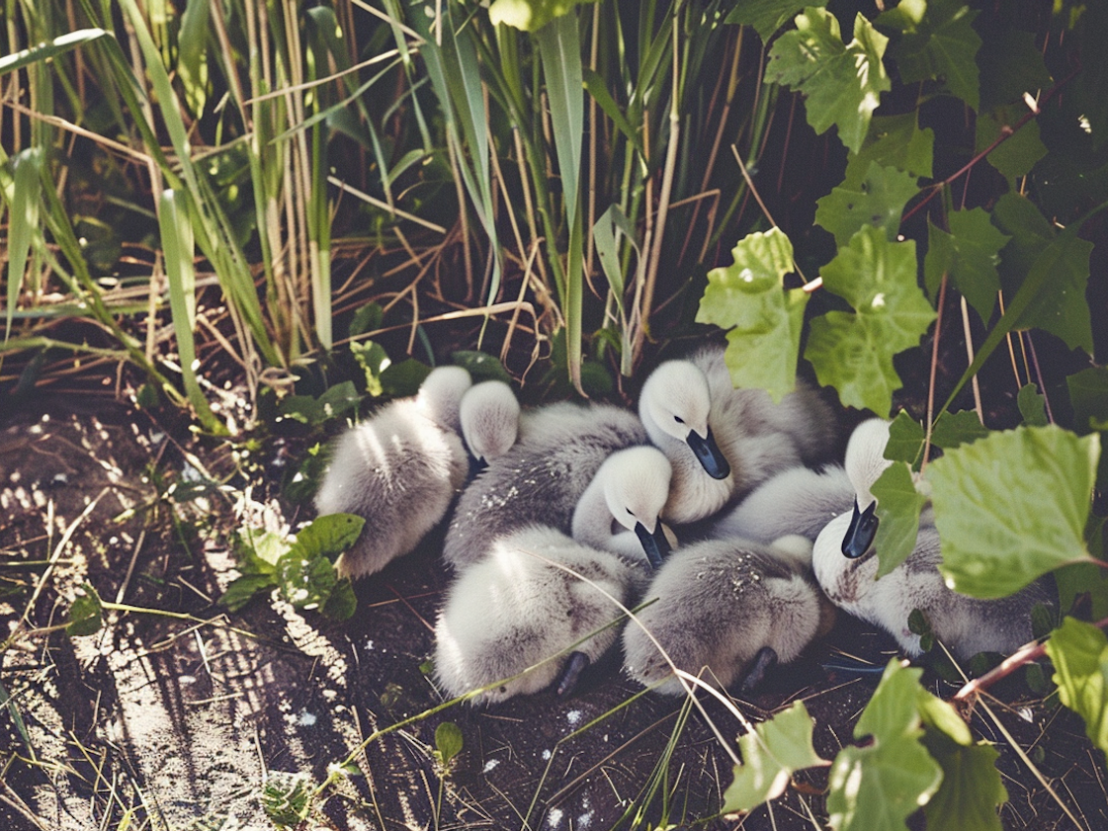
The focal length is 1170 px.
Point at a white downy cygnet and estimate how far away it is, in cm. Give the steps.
Position in the image: (912, 573)
Edge pixels: (847, 469), (1010, 650)
Span in the image = √((1010 − 847)² + (650 − 469)²) = 244 px
Actual span ≈ 21.3 cm
Distance from the camera = focal length × actual span / span in the image = 1170 × 21.3 / 244 = 102.1 cm
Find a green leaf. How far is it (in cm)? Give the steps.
Position in the image: (872, 319)
Edge pixels: (851, 406), (886, 231)
Span in the image = √((886 − 851)² + (406 − 231)²) = 178 px
Actual span ≈ 10.6 cm
Distance from the camera = focal length × actual span / span in the image = 1170 × 10.6 / 178 = 69.7 cm
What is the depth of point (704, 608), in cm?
99.7
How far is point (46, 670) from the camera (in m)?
1.032
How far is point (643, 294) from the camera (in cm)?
116.3
